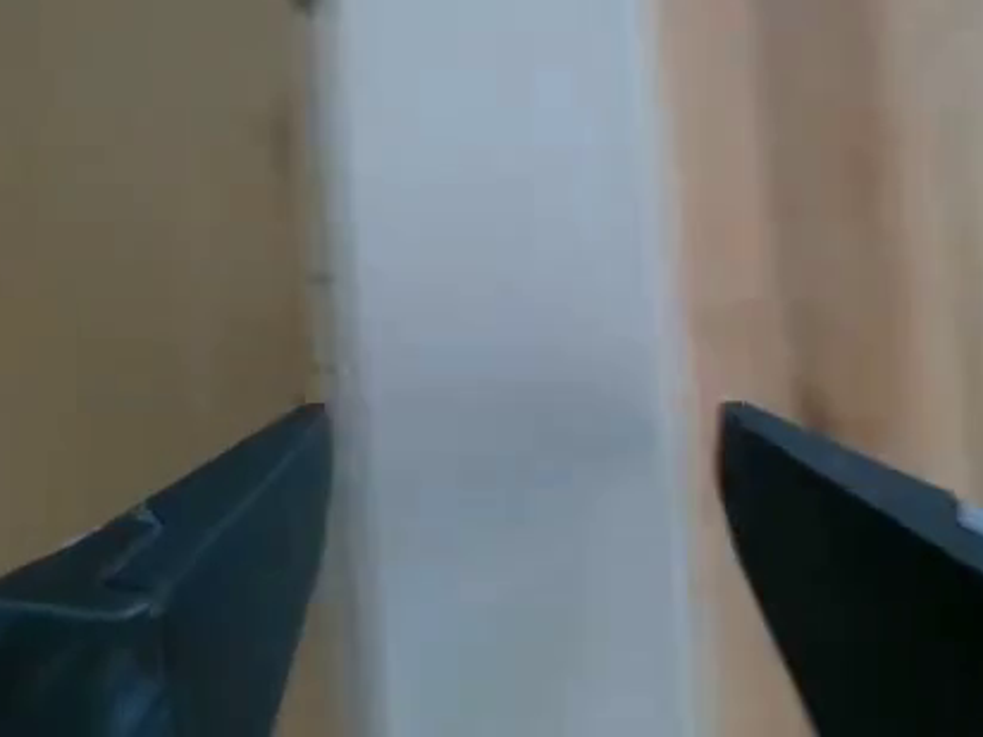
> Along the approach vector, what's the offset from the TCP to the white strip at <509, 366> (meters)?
about 0.052 m
